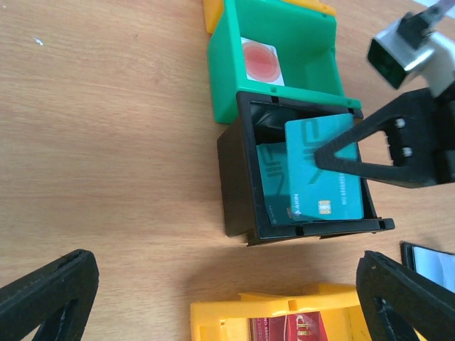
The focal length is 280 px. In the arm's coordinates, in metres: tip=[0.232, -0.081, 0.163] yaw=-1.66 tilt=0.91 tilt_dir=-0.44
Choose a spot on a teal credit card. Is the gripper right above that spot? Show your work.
Teal credit card: at (324, 195)
Where the gripper would land: (150, 272)
Error right in the picture: about 0.118 m
Error up in the picture: about 0.061 m
Picture right, in the arm's axes = (cos(yaw), sin(yaw)) = (cos(-1.66), sin(-1.66)) = (-0.089, -0.996)
Picture up, in the arm's axes = (-sin(yaw), cos(yaw)) = (0.996, -0.089)
Move = error right * picture right + error up * picture up = 0.118 * (-0.089, -0.996) + 0.061 * (0.996, -0.089) = (0.050, -0.123) m
Goal = tip + move = (0.232, -0.081) + (0.050, -0.123) = (0.282, -0.204) m
Length of the move = sqrt(0.050^2 + (-0.123)^2) = 0.133 m
Lined up (within 0.02 m)? 0.133 >= 0.02, so no
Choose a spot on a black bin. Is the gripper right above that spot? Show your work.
Black bin: at (264, 114)
Where the gripper would land: (150, 272)
Error right in the picture: about 0.075 m
Error up in the picture: about 0.135 m
Picture right, in the arm's axes = (cos(yaw), sin(yaw)) = (cos(-1.66), sin(-1.66)) = (-0.089, -0.996)
Picture up, in the arm's axes = (-sin(yaw), cos(yaw)) = (0.996, -0.089)
Move = error right * picture right + error up * picture up = 0.075 * (-0.089, -0.996) + 0.135 * (0.996, -0.089) = (0.128, -0.087) m
Goal = tip + move = (0.232, -0.081) + (0.128, -0.087) = (0.360, -0.168) m
Length of the move = sqrt(0.128^2 + (-0.087)^2) = 0.155 m
Lined up (within 0.02 m)? 0.155 >= 0.02, so no
